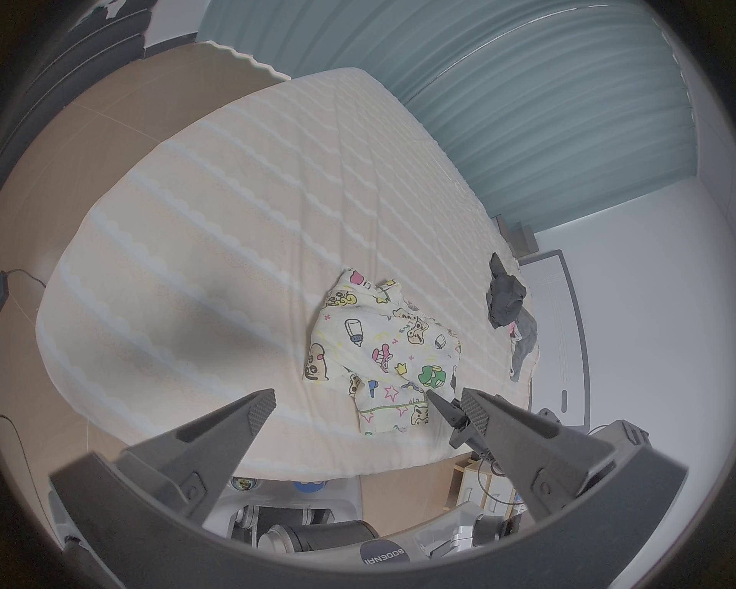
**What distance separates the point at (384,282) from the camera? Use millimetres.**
381 millimetres

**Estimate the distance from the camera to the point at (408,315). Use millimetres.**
324 millimetres

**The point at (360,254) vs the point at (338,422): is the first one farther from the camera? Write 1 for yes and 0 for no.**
1

